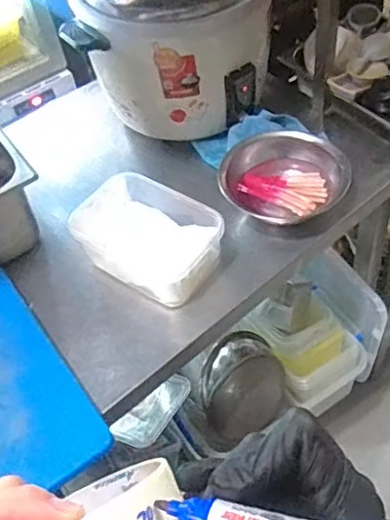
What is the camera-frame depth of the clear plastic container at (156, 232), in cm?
85.2
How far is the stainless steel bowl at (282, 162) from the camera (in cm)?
89.2
